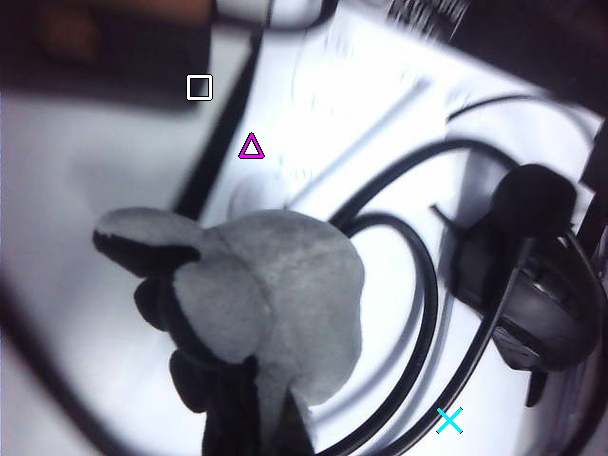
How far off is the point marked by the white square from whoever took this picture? 14.3 centimetres.
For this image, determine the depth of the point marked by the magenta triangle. Approximately 19.2 centimetres.
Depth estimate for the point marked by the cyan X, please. Roughly 24.2 centimetres from the viewpoint.
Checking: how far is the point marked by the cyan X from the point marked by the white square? Roughly 21.6 centimetres.
